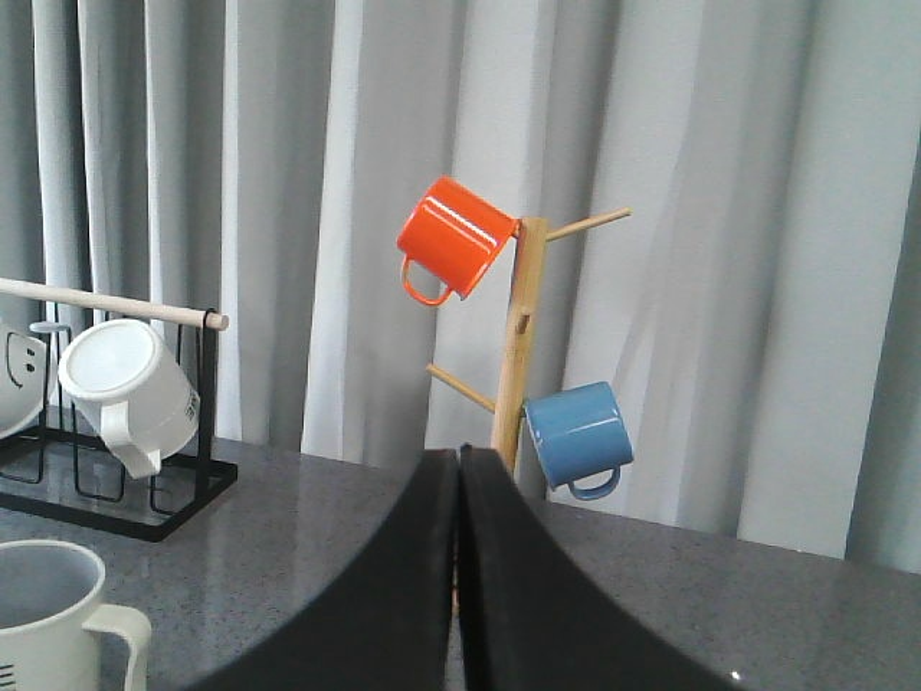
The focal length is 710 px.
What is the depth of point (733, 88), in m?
0.61
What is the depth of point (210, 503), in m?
0.64
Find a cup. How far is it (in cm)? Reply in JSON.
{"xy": [577, 428], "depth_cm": 53.0}
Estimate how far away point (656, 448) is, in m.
0.69
